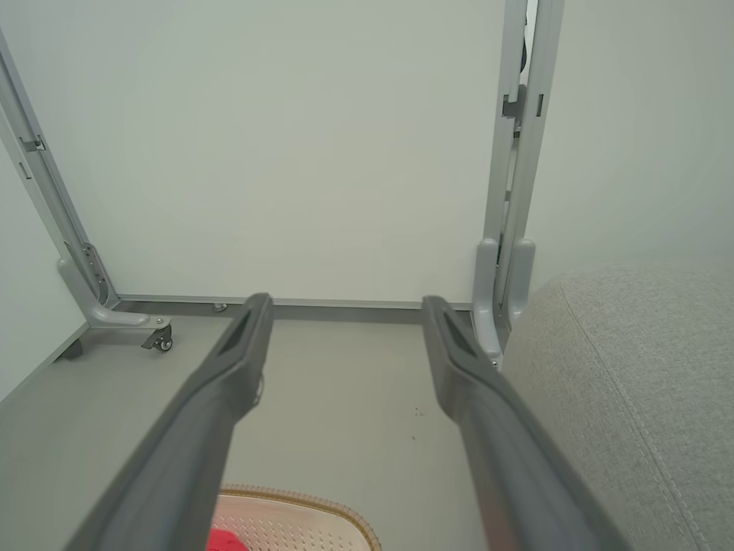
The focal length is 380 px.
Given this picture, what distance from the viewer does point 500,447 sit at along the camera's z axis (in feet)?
0.229

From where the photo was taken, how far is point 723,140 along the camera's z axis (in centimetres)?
64.0

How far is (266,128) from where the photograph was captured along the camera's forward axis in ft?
2.327

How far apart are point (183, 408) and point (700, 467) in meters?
0.320

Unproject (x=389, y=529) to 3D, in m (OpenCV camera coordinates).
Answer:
(0.032, 0.360, 0.533)

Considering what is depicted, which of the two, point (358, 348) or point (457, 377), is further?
point (358, 348)

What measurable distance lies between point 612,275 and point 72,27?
97.8cm

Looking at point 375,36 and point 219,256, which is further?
point 219,256

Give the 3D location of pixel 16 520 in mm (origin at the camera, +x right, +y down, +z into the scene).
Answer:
(-575, 406, 543)

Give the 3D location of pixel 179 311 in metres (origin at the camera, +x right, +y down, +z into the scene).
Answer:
(-0.534, 0.102, 1.024)

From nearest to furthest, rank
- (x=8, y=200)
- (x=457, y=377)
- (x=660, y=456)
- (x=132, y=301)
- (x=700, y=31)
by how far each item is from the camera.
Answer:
(x=457, y=377), (x=660, y=456), (x=700, y=31), (x=8, y=200), (x=132, y=301)

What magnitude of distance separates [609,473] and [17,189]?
1.017m

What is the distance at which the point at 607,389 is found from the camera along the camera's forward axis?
1.071ft

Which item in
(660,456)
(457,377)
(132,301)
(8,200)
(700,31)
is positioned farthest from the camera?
(132,301)

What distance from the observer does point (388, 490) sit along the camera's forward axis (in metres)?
0.581

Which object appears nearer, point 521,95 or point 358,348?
point 521,95

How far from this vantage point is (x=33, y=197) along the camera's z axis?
712 millimetres

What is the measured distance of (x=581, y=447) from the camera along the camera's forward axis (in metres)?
0.318

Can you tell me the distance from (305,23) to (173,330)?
2.549 feet

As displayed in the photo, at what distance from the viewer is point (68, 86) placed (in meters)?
0.698

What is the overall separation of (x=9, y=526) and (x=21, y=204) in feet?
1.929

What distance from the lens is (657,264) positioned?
0.445 metres

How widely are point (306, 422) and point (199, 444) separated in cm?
67.8
